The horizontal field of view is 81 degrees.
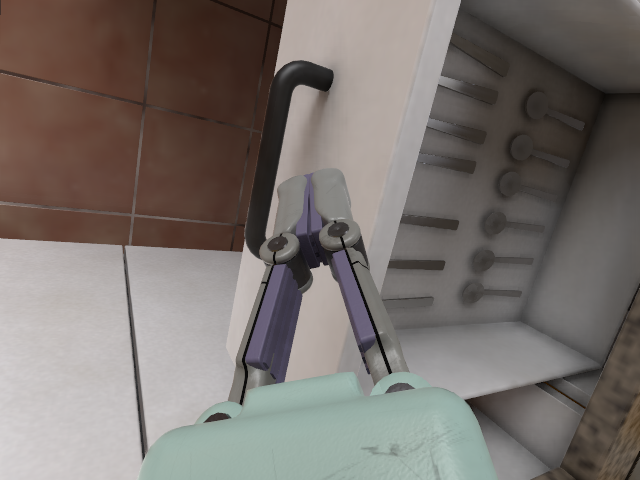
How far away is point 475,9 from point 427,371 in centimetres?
32.8

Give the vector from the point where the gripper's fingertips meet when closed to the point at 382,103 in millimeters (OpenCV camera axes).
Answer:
(31, -56, 47)

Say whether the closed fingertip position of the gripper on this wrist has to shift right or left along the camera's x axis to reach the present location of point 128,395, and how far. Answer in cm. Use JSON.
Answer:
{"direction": "left", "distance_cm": 18.9}

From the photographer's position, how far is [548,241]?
516 mm

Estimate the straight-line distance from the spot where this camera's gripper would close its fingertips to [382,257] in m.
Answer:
0.066

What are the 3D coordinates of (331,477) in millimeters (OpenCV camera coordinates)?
(2, 32, 49)

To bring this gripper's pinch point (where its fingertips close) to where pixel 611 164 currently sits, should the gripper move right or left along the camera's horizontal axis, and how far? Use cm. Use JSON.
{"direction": "right", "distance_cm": 36.3}

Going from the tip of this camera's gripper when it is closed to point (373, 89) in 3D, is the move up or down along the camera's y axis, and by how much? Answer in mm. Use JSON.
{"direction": "up", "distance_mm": 65}

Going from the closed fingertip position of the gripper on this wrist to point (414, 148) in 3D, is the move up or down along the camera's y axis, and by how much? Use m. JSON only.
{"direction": "up", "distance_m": 0.033}

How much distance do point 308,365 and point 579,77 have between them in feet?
1.517

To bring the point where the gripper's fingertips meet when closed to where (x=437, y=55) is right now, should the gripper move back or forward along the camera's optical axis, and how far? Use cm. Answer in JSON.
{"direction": "forward", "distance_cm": 3.3}

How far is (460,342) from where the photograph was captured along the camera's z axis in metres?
0.428

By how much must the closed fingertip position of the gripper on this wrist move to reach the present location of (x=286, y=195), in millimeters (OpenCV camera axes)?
(-10, -6, -1)

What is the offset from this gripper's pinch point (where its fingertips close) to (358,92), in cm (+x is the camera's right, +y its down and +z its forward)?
(2.2, -6.8, 6.5)

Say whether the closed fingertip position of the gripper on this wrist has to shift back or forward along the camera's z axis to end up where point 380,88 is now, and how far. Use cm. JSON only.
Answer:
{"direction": "forward", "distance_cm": 4.9}

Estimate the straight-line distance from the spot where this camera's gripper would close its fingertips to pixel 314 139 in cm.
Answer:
11.5

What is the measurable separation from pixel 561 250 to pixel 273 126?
1.531ft

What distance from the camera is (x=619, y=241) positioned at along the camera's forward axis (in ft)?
1.471

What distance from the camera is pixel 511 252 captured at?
0.482m

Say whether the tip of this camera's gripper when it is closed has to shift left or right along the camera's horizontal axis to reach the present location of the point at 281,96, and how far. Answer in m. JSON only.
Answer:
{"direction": "left", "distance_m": 0.020}
